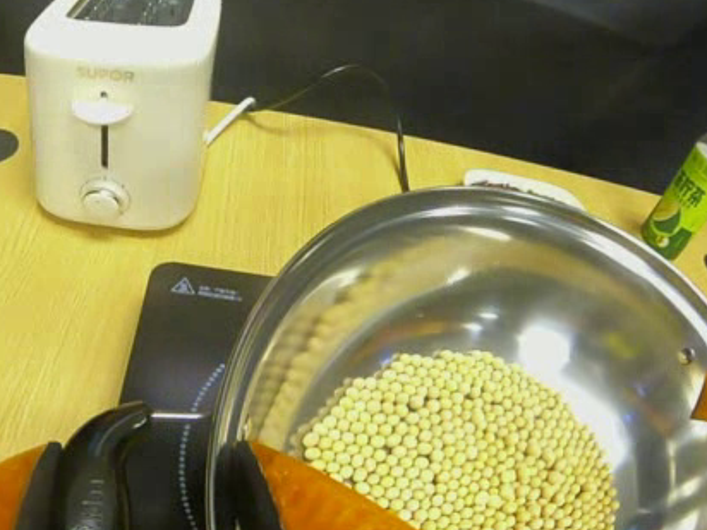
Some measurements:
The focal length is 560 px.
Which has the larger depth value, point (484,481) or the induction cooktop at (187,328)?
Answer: induction cooktop at (187,328)
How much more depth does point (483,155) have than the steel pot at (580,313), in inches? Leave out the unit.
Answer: 13.4
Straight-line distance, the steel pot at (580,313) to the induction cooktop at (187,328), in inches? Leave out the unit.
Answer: 8.0
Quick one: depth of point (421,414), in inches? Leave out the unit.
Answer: 8.9
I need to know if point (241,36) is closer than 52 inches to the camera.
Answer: yes
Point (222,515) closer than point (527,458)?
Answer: yes
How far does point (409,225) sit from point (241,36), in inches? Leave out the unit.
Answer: 18.1
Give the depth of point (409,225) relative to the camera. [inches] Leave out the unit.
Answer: 8.9
